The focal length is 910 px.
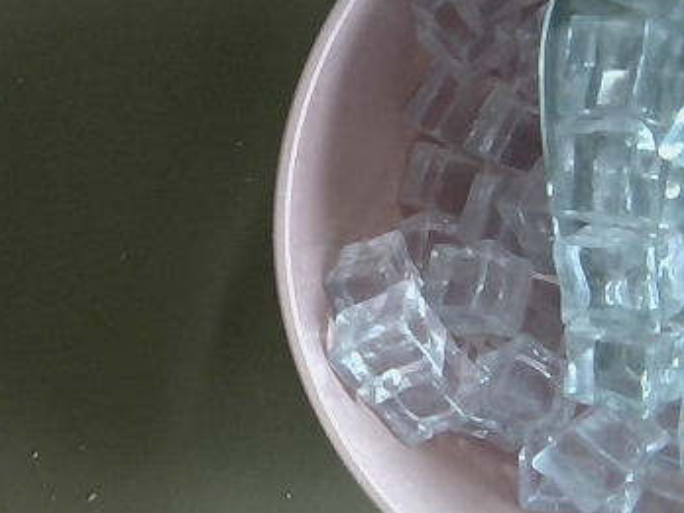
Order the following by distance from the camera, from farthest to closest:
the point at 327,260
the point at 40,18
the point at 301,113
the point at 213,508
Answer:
the point at 213,508 → the point at 40,18 → the point at 327,260 → the point at 301,113

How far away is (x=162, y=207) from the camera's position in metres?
0.303

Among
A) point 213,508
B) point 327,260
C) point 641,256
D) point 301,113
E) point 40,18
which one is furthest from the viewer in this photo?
point 213,508

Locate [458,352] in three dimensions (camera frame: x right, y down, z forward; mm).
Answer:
(32, 27, 256)

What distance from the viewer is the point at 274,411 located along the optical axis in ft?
1.027

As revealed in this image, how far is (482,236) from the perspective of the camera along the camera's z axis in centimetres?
26.8

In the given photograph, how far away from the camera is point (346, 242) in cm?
27.4

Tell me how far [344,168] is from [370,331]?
0.169 feet

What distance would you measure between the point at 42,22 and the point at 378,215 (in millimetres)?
128

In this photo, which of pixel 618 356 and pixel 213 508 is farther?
pixel 213 508

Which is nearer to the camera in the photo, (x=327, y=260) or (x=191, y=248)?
(x=327, y=260)

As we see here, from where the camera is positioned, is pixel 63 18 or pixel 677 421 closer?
pixel 677 421

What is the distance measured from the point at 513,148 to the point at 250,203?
91 millimetres

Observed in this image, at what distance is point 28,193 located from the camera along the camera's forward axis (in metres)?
0.299

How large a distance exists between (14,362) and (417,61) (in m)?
0.167

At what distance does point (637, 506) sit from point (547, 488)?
24mm

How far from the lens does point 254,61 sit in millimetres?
301

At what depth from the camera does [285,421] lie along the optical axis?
314mm

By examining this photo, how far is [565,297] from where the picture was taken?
233 mm

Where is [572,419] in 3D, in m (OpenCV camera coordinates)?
(0.061, 0.043, 0.248)

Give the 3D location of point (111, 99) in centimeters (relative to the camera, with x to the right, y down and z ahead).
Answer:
(-7.7, -5.3, 29.9)

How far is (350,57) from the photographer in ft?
0.753

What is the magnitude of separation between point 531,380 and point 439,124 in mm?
82
